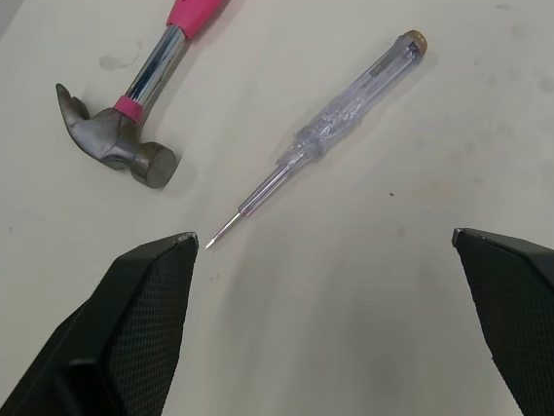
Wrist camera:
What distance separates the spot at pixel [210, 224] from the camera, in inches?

approximately 6.5 in

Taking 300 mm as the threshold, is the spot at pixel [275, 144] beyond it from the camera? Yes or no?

no

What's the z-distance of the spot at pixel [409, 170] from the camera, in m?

approximately 0.153 m

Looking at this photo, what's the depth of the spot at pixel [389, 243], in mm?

approximately 146 mm

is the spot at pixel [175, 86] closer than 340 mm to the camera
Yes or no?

yes

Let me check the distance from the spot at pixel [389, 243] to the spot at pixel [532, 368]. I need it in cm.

approximately 7.9 cm

